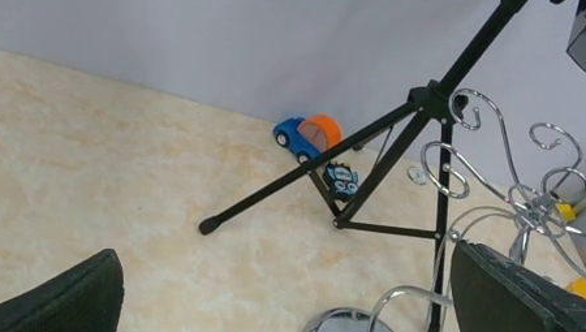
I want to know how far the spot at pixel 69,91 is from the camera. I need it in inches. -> Somewhere near 30.9 in.
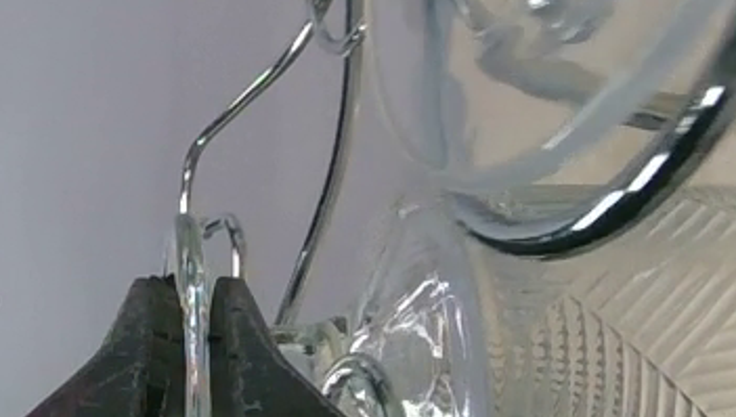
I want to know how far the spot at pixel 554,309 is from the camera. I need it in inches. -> Somewhere near 5.7 in.
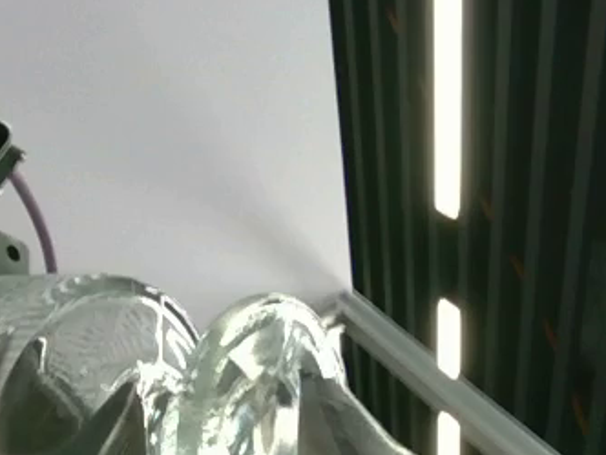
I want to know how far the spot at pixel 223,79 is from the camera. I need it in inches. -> Somewhere near 29.6 in.
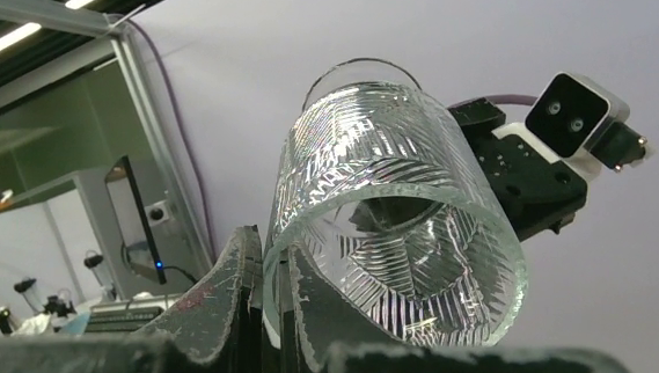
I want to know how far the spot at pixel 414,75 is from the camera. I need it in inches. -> Somewhere near 31.0 in.
